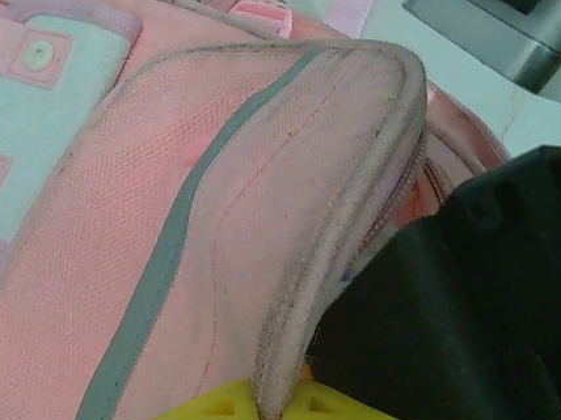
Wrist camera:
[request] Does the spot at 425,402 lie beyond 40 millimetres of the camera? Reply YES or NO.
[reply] YES
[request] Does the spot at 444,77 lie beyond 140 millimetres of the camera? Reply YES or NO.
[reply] YES
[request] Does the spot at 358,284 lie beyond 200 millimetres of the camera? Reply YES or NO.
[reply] NO
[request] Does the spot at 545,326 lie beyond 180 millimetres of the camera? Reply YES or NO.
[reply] NO
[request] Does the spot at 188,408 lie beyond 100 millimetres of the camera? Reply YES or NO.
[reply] NO
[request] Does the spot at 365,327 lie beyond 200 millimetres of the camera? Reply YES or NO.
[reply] NO
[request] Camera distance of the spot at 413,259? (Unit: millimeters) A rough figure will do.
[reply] Approximately 85 millimetres
